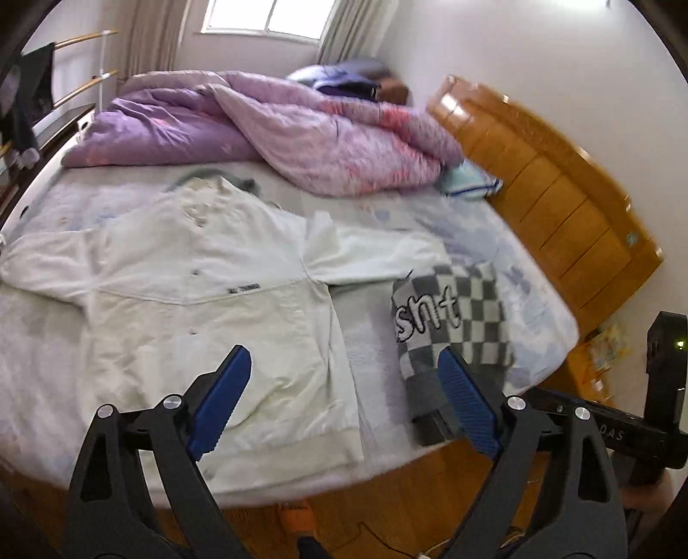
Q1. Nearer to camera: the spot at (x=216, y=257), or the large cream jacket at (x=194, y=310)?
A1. The large cream jacket at (x=194, y=310).

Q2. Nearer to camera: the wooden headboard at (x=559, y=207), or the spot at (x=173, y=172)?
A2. The spot at (x=173, y=172).

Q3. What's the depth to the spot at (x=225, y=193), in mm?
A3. About 561 millimeters.

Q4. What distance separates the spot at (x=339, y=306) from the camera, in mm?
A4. About 534 millimeters.

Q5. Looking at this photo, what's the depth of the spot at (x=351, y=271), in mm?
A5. About 586 millimeters.

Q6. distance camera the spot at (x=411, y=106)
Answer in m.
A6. About 1.923 meters.

